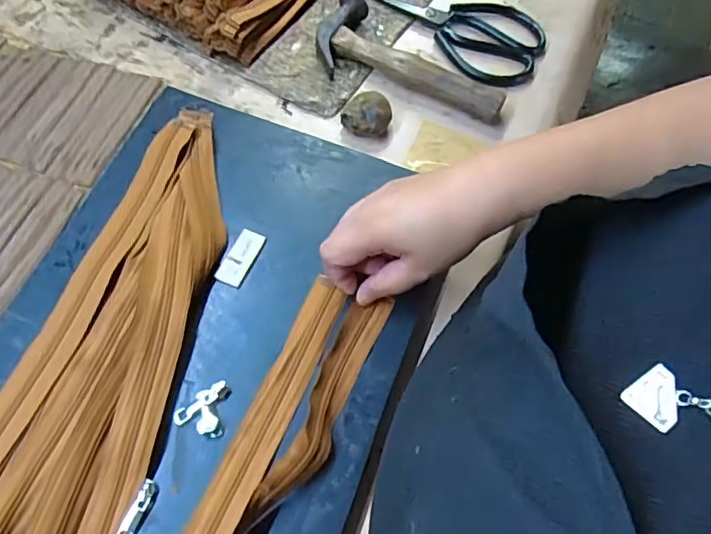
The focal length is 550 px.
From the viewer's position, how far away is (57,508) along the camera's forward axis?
352 mm

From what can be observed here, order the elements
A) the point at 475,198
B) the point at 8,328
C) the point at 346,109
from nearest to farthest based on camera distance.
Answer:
the point at 475,198 < the point at 8,328 < the point at 346,109

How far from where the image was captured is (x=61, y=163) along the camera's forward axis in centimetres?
49.2

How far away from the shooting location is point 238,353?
0.41 metres

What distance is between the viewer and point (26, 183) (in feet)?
1.59

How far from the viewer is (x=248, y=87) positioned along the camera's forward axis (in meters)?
0.55

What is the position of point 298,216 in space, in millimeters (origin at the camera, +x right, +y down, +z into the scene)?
(-48, -43, 465)

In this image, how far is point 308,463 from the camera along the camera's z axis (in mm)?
364

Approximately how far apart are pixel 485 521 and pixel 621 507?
55 mm

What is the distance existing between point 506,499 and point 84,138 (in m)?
0.47

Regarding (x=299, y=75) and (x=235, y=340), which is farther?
(x=299, y=75)

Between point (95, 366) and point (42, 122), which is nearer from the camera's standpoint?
point (95, 366)

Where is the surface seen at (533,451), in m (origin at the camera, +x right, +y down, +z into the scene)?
(0.068, 0.070, 0.210)

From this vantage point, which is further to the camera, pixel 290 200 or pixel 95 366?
pixel 290 200

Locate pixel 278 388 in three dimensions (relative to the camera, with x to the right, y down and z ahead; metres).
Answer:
(-0.057, 0.089, 0.404)

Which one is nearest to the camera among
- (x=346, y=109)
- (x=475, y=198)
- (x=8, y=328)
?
(x=475, y=198)

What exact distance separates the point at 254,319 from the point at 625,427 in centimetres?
28.5

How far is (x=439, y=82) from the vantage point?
535 mm

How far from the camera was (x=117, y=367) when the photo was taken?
1.261ft

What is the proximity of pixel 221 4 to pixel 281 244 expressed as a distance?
9.99 inches

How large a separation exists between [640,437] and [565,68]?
1.605 feet

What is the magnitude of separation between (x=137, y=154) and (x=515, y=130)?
0.36 metres

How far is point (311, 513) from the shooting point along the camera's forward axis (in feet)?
1.21
